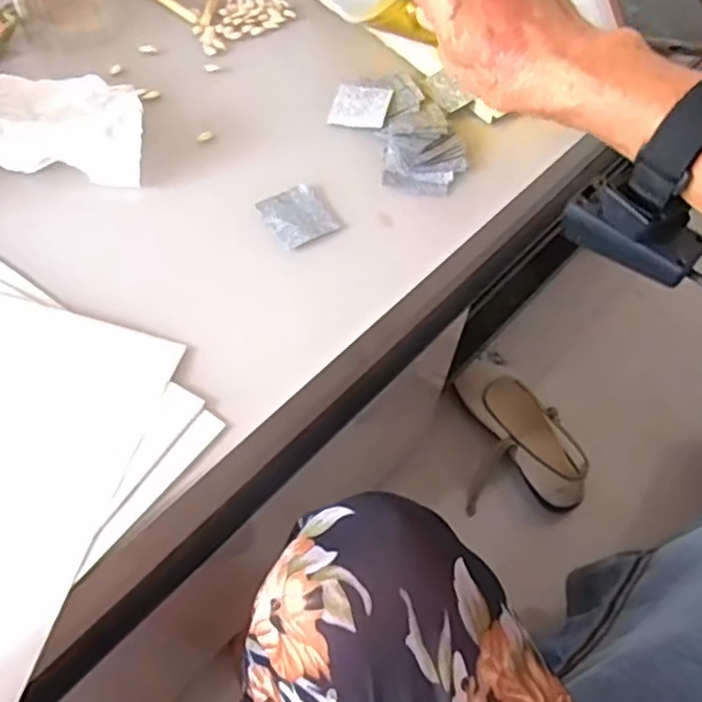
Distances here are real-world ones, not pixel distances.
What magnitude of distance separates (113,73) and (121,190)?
11.7cm

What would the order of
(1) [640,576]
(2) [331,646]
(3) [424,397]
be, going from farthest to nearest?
(3) [424,397] → (1) [640,576] → (2) [331,646]

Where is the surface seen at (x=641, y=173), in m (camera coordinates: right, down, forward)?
(0.141, -0.086, 0.333)

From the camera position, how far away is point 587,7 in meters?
0.571

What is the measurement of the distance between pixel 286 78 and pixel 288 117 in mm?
42

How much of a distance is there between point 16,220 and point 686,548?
1.612ft

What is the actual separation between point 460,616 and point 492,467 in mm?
557

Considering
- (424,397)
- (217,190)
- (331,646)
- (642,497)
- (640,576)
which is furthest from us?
(642,497)

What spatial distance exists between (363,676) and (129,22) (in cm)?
48.3

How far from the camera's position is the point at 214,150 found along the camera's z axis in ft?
1.485

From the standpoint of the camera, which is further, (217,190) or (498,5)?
(217,190)

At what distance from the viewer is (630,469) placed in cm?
98.1

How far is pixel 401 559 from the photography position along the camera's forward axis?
0.941 feet

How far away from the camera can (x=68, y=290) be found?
1.271 ft

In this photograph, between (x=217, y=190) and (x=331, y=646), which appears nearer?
(x=331, y=646)

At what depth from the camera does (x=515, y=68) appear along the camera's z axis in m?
0.354

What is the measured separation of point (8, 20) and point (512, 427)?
2.042 ft

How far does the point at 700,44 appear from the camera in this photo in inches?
20.76

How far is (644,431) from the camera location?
37.38 inches

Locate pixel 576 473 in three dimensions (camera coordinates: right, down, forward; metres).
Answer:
(0.248, 0.135, 0.759)

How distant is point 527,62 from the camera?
35.0 cm

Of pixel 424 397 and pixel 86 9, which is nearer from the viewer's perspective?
pixel 86 9

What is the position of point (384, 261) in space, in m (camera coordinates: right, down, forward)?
(0.020, -0.054, 0.412)
